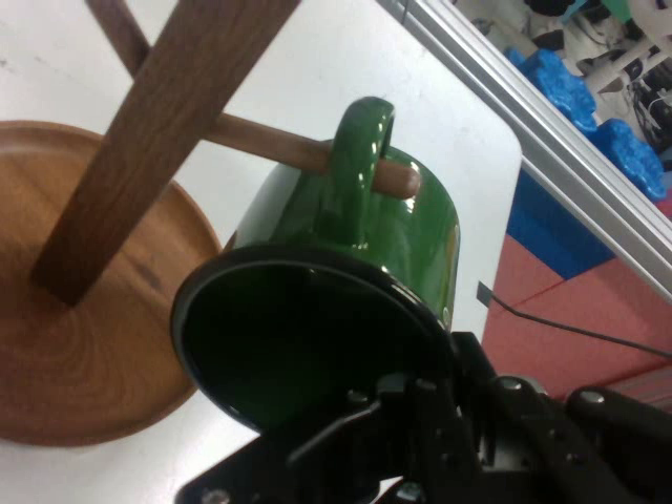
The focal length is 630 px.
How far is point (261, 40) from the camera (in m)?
0.157
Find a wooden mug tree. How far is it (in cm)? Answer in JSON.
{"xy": [91, 373], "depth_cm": 27.3}
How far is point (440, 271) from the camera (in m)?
0.176
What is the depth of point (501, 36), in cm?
192.7
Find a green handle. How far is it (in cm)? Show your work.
Location: (360, 144)
Edges: (328, 163), (373, 174)
Span in pixels = sqrt((373 - 328)^2 + (174 - 163)^2) = 46 px
Physical span: about 1.1 cm
Distance = focal length * physical span / span in pixels = 630 * 1.1 / 46 = 15.1 cm
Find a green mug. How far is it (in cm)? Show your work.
Location: (328, 298)
Edges: (207, 395), (447, 194)
Span in pixels = sqrt((447 - 207)^2 + (395 - 194)^2) = 313 px
Physical span: about 9.8 cm
Distance = focal length * physical span / span in pixels = 630 * 9.8 / 313 = 19.7 cm
